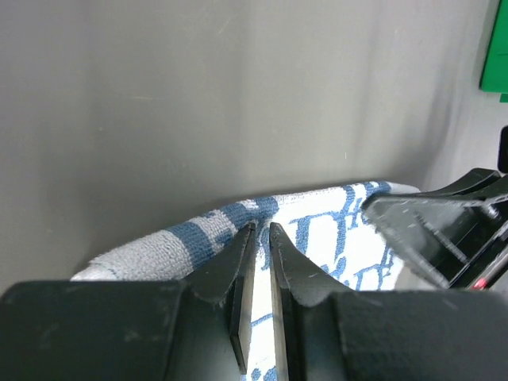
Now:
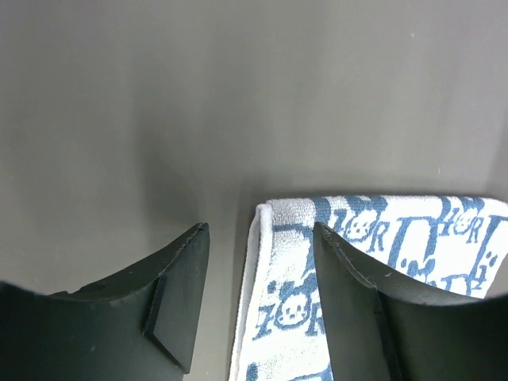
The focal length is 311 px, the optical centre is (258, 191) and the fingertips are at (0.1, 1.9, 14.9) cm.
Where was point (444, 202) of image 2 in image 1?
[348, 191]
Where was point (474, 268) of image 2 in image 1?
[384, 256]
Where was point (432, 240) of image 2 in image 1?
[341, 237]
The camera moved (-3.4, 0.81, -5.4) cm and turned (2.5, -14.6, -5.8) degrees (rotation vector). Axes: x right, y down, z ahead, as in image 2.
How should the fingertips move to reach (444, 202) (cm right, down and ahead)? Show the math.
In image 1: (348, 191)
Lens distortion: small
With the camera's turn undone = (348, 191) rotated by (-2.5, 14.6, 5.8) degrees = (442, 220)
Shift in y = 220 − 202 = 18 px
Pixels from centre = 220 − 191 = 29 px
Depth = (focal length × move down − pixels from centre × move ahead) ÷ shift = (311 × 0.81 − 29 × (-5.4)) ÷ 18 = (251.91 − (-156.6)) ÷ 18 = 408.51 ÷ 18 = 22.7 cm
Right of the camera ≈ 13.8 cm
Down from the camera ≈ 0.9 cm
From the fingertips = (right, down, depth) − fingertips = (13.8, 0.9, 22.7) − (0.1, 1.9, 14.9) = (13.7, -1.0, 7.8) cm
Between the fingers? no
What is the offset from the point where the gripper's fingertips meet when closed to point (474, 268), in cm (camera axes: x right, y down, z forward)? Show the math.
In image 1: (384, 256)
Lens distortion: small
With the camera's turn undone = (384, 256) rotated by (-2.5, 14.6, 5.8) degrees = (482, 300)
Shift in y = 300 − 268 = 32 px
Pixels from centre = 300 − 191 = 109 px
Depth = (focal length × move down − pixels from centre × move ahead) ÷ shift = (311 × 0.81 − 109 × (-5.4)) ÷ 32 = (251.91 − (-588.6)) ÷ 32 = 840.51 ÷ 32 = 26.3 cm
Right of the camera ≈ 18.6 cm
Down from the camera ≈ 6.7 cm
From the fingertips = (right, down, depth) − fingertips = (18.6, 6.7, 26.3) − (0.1, 1.9, 14.9) = (18.5, 4.8, 11.4) cm
Between the fingers? no
